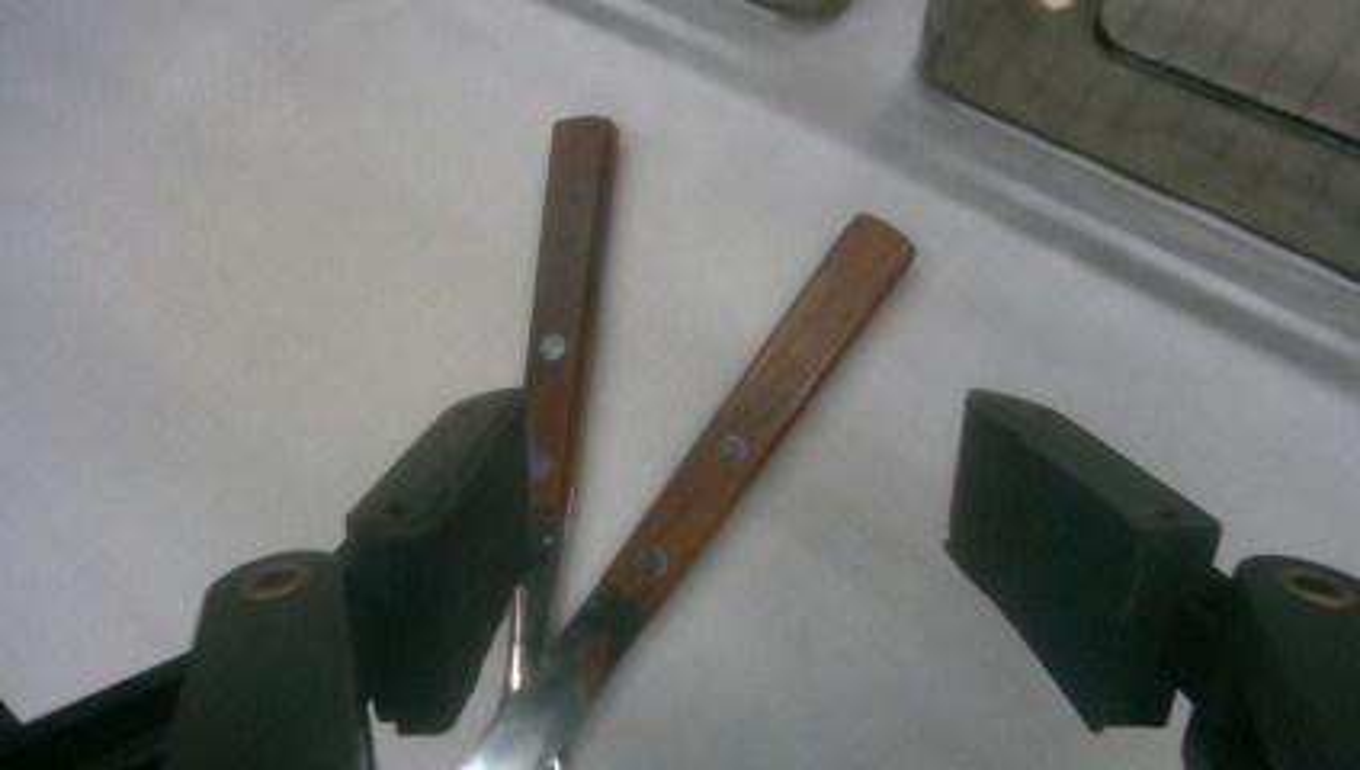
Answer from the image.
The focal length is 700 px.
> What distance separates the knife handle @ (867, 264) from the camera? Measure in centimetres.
That's 15.1 cm.
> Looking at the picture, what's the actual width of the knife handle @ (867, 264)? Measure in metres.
Just about 0.014 m.
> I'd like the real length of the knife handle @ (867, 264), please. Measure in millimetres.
About 96 mm.
